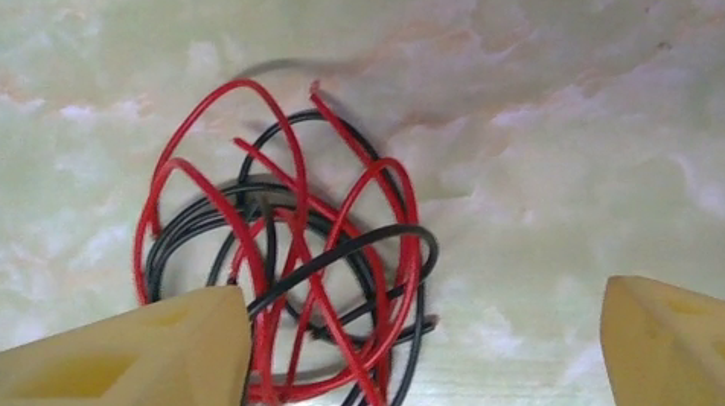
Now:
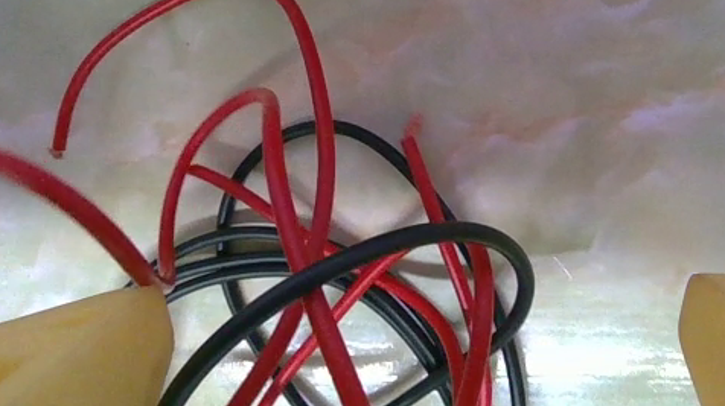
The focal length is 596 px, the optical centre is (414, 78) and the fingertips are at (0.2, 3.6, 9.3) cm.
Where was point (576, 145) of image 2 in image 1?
[465, 132]
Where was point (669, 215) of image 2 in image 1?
[517, 175]
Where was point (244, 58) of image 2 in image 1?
[265, 69]
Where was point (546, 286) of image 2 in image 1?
[443, 219]
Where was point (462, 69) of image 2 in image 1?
[401, 85]
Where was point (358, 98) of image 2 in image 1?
[338, 99]
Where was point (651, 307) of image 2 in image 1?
[504, 231]
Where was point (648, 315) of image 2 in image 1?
[503, 236]
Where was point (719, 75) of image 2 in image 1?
[545, 95]
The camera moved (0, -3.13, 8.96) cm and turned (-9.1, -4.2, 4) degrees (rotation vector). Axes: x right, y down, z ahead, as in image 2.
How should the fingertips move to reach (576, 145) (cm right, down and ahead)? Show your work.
Same point in image 1: (465, 132)
Lens distortion: small
With the camera's turn undone = (465, 132) rotated by (9.1, 4.2, -4) degrees = (510, 32)
Shift in y = 32 - 145 = -113 px
Pixels from centre = 32 - 78 = -46 px
Depth = (focal length * move down - pixels from centre * move ahead) / shift = (596 * (-3.13) - (-46) * 8.96) / (-113) = (-1865.48 - (-412.16)) / (-113) = -1453.32 / (-113) = 12.9 cm
Right of the camera = (x - centre x) * depth / focal length = (576 - 414) * 12.9 / 596 = 3.5 cm
Down from the camera = (y - centre y) * depth / focal length = (145 - 78) * 12.9 / 596 = 1.5 cm
Offset = (right, down, depth) - fingertips = (3.5, 1.5, 12.9) - (0.2, 3.6, 9.3) = (3.3, -2.1, 3.6) cm
Would closing now pinch that exact spot? no
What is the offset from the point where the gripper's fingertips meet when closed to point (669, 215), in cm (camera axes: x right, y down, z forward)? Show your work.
Same point in image 1: (517, 175)
Lens distortion: small
With the camera's turn undone = (517, 175) rotated by (9.1, 4.2, -4) degrees = (564, 71)
Shift in y = 71 - 215 = -144 px
Pixels from centre = 71 - 78 = -7 px
Depth = (focal length * move down - pixels from centre * move ahead) / shift = (596 * (-3.13) - (-7) * 8.96) / (-144) = (-1865.48 - (-62.72)) / (-144) = -1802.76 / (-144) = 12.5 cm
Right of the camera = (x - centre x) * depth / focal length = (669 - 414) * 12.5 / 596 = 5.3 cm
Down from the camera = (y - centre y) * depth / focal length = (215 - 78) * 12.5 / 596 = 2.9 cm
Offset = (right, down, depth) - fingertips = (5.3, 2.9, 12.5) - (0.2, 3.6, 9.3) = (5.1, -0.7, 3.2) cm
Would closing now pinch that exact spot? no
